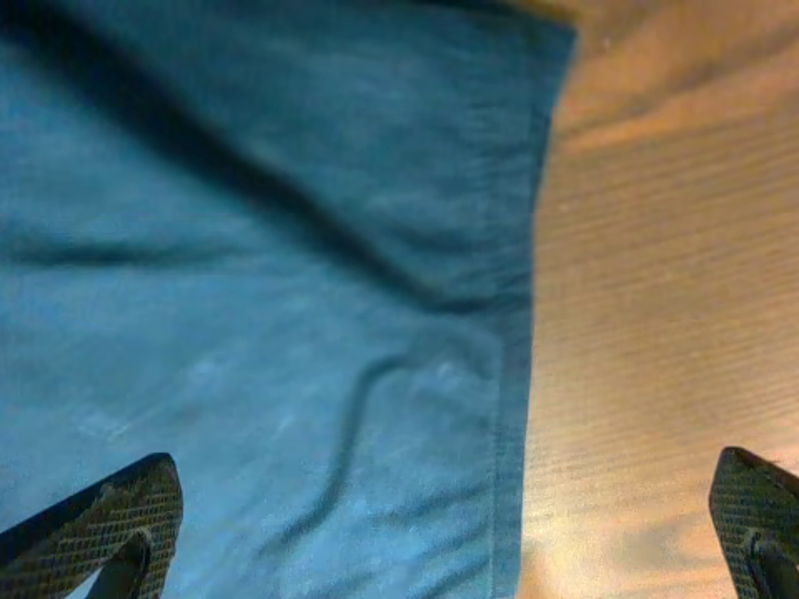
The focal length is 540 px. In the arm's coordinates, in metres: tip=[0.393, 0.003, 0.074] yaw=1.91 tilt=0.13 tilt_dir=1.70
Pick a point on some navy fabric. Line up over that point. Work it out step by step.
Navy fabric: at (225, 177)
Where the gripper would land: (409, 290)
Gap right in the image ≈ -0.051 m
Gap up in the image ≈ 0.037 m
Image right, in the arm's axes = (cos(yaw), sin(yaw)) = (cos(1.91), sin(1.91)) = (-0.333, 0.943)
Image up, in the arm's axes = (-sin(yaw), cos(yaw)) = (-0.943, -0.333)
Move = gap right · image right + gap up · image up = -0.051 · (-0.333, 0.943) + 0.037 · (-0.943, -0.333) = (-0.018, -0.060) m
Goal = tip + move = (0.393, 0.003) + (-0.018, -0.060) = (0.375, -0.057) m
Distance to move = √((-0.018)² + (-0.060)²) = 0.063 m
Lined up before the move (within 0.02 m)? 0.063 ≥ 0.02, so no
